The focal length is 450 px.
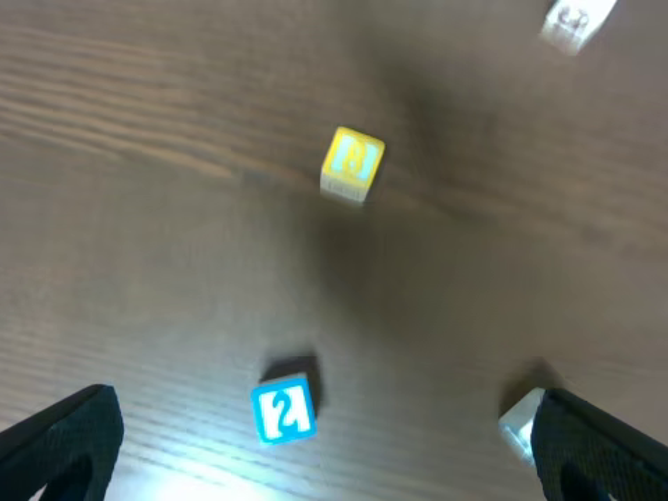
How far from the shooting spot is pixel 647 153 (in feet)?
1.01

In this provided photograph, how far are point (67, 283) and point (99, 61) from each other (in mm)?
150

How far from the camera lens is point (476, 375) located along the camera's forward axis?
0.27 m

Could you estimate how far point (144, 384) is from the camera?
0.860 ft

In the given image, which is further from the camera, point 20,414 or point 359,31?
point 359,31

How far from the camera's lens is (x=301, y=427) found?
0.766 ft

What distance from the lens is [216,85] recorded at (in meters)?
0.30

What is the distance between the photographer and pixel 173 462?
0.26m

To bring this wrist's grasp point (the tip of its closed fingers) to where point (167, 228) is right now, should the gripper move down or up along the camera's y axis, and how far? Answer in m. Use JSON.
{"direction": "up", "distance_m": 0.047}

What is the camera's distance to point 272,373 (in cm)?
26.7

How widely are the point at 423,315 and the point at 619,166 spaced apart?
0.555 ft

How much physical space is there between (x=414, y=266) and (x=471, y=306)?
0.04 m

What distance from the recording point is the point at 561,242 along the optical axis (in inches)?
11.51

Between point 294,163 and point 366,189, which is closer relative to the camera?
point 366,189

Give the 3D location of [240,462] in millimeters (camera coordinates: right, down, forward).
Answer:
(-54, 122, 257)

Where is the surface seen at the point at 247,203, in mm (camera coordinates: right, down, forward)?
(-55, -30, 286)

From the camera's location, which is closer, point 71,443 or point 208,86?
point 71,443

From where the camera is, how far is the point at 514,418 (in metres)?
0.26

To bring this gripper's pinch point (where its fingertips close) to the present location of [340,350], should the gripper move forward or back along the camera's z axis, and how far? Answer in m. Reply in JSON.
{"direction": "forward", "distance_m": 0.177}

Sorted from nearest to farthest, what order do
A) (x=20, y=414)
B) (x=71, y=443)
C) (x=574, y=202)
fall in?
(x=71, y=443), (x=20, y=414), (x=574, y=202)

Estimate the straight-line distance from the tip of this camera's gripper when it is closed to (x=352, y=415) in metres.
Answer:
0.18

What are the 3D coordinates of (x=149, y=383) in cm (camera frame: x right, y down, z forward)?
(-10.9, 7.8, 26.2)

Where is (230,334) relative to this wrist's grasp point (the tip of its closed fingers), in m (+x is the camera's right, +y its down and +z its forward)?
(-0.059, 0.017, 0.175)

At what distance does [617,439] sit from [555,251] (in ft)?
0.79

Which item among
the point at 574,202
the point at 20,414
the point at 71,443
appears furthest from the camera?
the point at 574,202

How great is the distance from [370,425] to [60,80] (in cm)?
29.9

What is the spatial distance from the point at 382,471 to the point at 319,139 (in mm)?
207
